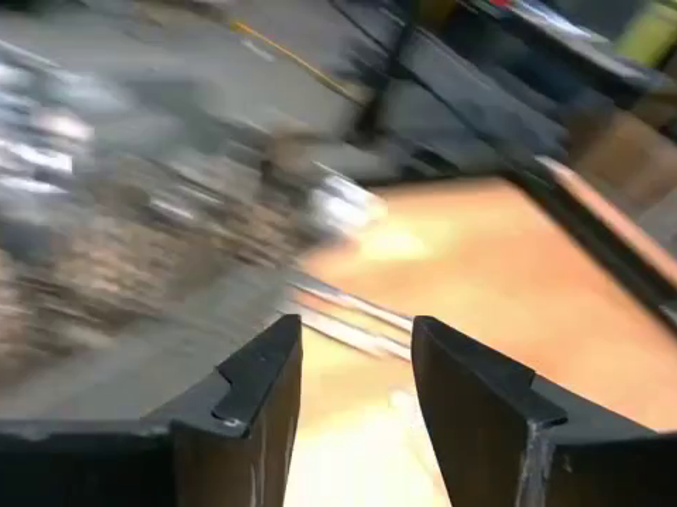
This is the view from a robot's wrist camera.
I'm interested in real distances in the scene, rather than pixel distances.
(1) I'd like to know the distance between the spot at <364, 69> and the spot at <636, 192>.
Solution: 1.935 metres
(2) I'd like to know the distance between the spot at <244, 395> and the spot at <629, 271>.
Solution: 0.694 metres
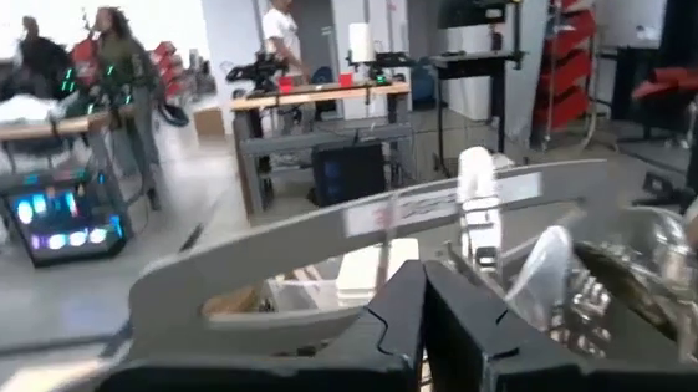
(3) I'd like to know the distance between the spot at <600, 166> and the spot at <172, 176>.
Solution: 4.478 metres
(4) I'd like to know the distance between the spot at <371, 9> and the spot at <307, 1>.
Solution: 0.610 metres
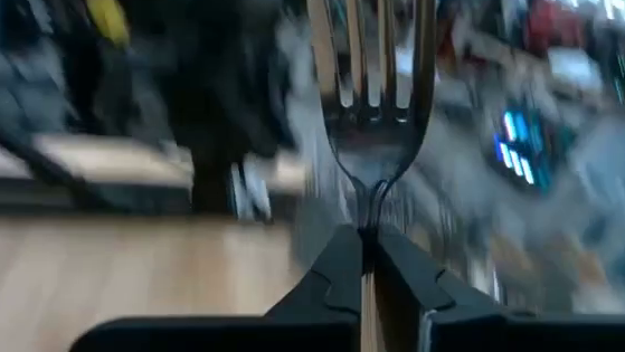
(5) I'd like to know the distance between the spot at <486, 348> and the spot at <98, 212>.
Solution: 0.532 metres
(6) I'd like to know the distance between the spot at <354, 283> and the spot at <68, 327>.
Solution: 0.389 metres
